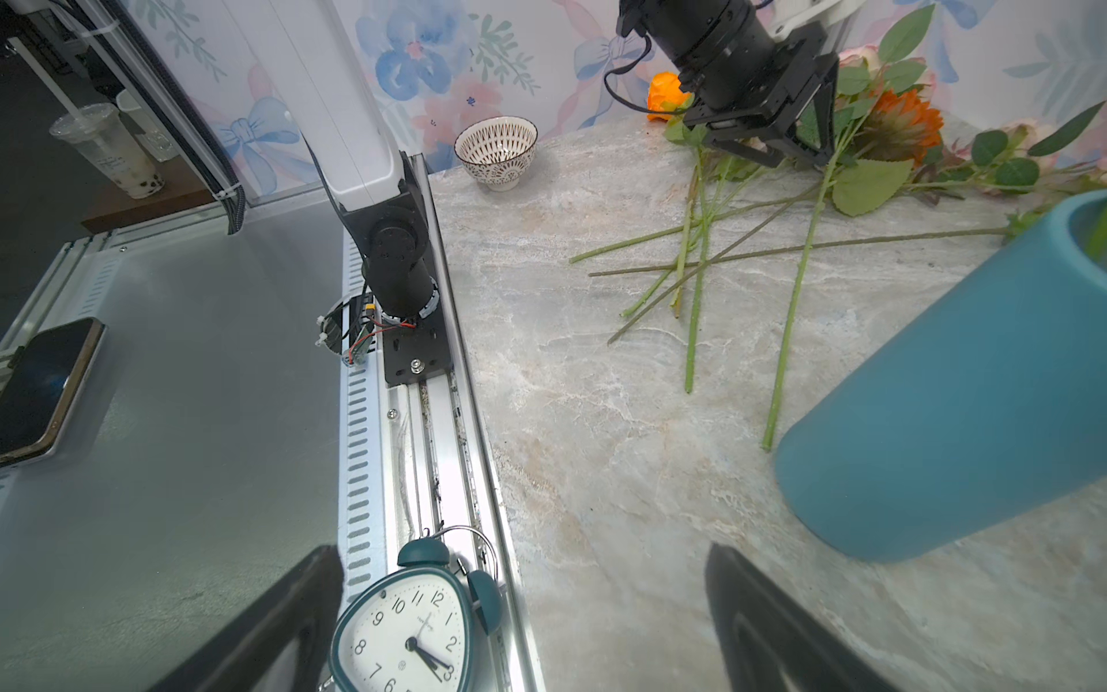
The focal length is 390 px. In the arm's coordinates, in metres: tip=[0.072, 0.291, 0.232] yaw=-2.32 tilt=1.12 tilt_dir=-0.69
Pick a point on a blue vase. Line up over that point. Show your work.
Blue vase: pixel (959, 431)
Spot straight below the gripper: (556, 625)
Offset right in the image: about 0.187 m
Offset up in the image: about 0.056 m
Image right, in the arm's axes = (cos(yaw), sin(yaw)) = (cos(-2.32), sin(-2.32)) = (-0.681, -0.732)
Image up, in the arm's axes = (-sin(yaw), cos(yaw)) = (0.732, -0.681)
Move = offset right * image right + offset up * image up = 0.187 * (-0.681, -0.732) + 0.056 * (0.732, -0.681) = (-0.086, -0.175) m
Target = tip + move = (0.072, 0.291) + (-0.086, -0.175) = (-0.014, 0.116) m
Distance to move = sqrt((-0.086)^2 + (-0.175)^2) = 0.195 m
Lined up before the move (within 0.02 m)? 0.195 >= 0.02, so no
